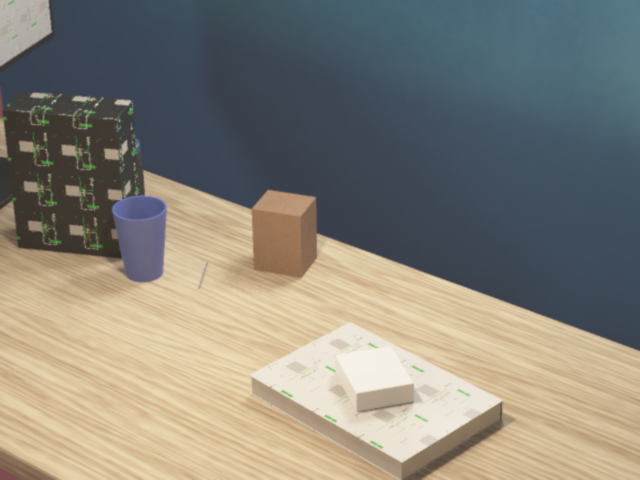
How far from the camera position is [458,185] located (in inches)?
101.38

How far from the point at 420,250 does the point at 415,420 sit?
81.4 centimetres

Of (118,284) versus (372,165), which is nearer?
(118,284)

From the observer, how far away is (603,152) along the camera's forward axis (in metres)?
2.378

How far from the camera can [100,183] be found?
2237 mm

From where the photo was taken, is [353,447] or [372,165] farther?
[372,165]

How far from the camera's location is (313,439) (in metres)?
1.905

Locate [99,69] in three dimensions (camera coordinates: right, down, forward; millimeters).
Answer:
(-397, -307, 3010)

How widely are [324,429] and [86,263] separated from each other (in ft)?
1.724

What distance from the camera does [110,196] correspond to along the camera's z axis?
224.3cm

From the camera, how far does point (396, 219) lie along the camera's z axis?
2686 mm

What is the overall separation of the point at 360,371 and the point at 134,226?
16.34 inches

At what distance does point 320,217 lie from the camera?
2795 mm

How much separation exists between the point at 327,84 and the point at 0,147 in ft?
1.721

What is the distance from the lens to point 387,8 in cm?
252.9

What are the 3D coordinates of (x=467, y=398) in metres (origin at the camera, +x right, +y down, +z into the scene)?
(0.170, 0.183, 1.926)

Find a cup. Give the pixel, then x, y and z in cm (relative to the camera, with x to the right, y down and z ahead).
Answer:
[141, 236], at (-23.3, -0.5, 218.6)

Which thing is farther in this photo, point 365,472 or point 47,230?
point 47,230
